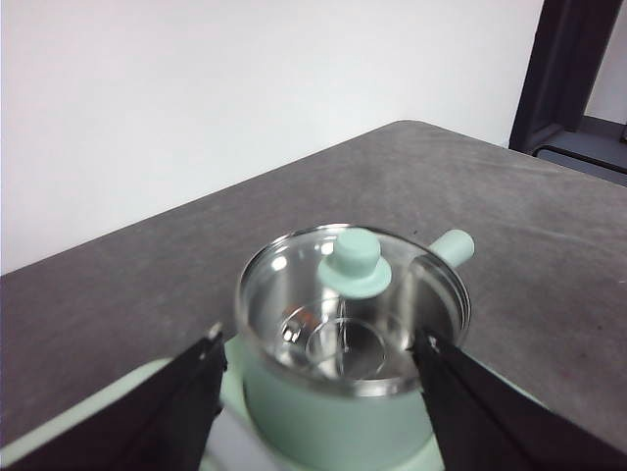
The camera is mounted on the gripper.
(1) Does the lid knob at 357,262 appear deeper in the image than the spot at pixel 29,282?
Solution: No.
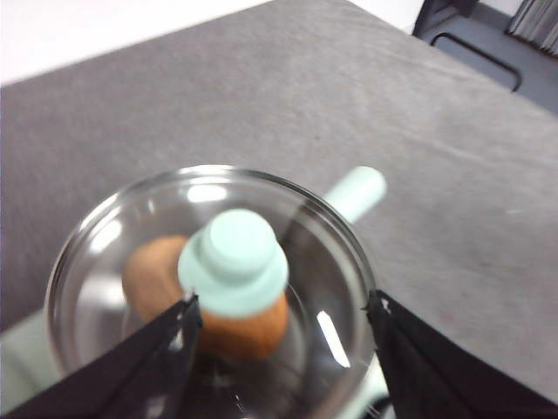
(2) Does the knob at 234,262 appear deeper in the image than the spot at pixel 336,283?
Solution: No.
